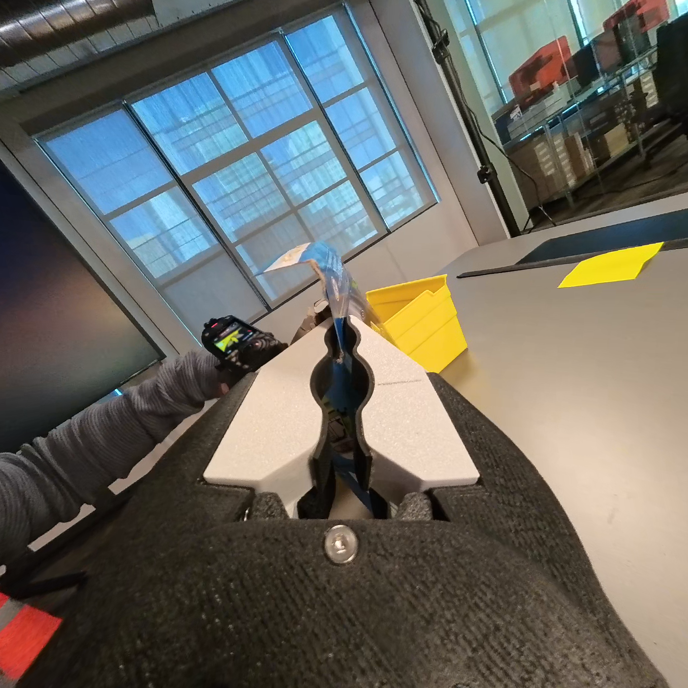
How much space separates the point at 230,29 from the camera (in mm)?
2469

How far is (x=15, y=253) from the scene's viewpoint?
1.071 meters

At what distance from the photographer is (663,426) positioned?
178 millimetres

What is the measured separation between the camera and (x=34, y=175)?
7.193 feet

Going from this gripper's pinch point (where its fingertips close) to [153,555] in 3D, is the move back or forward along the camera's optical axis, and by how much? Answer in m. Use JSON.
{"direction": "back", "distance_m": 0.101}

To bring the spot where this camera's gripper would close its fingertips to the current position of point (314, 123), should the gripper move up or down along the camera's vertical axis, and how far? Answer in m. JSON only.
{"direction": "up", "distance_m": 2.169}

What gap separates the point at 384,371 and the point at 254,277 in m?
2.915

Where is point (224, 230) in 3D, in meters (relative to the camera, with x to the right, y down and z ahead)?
(-1.117, -1.063, 2.697)

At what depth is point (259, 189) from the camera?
276.2 centimetres

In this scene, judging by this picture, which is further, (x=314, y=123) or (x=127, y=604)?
(x=314, y=123)

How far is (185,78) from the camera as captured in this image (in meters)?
2.483

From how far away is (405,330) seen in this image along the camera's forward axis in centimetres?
33.1

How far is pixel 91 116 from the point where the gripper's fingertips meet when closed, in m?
3.454

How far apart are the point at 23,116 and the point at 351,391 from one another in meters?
3.549

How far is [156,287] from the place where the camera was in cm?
256.5

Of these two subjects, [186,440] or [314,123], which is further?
[314,123]

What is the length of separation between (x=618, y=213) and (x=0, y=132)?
363.1 centimetres

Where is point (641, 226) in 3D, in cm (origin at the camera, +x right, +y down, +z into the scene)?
(41.0, -16.2, 39.8)

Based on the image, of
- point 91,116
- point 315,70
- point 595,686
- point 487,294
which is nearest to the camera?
point 595,686

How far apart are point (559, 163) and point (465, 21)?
2005 millimetres

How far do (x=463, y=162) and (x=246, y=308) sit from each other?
2.669 metres

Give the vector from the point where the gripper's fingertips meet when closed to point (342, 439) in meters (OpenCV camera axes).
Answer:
(-0.001, 0.065, 0.002)

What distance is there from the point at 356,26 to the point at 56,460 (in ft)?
13.409

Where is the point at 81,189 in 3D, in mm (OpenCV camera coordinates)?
(-2132, -1253, 2345)

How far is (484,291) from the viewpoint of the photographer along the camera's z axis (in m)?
0.509

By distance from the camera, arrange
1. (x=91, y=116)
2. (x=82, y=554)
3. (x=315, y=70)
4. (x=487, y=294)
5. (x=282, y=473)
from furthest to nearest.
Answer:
(x=315, y=70) → (x=91, y=116) → (x=82, y=554) → (x=487, y=294) → (x=282, y=473)

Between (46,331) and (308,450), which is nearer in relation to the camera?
(308,450)
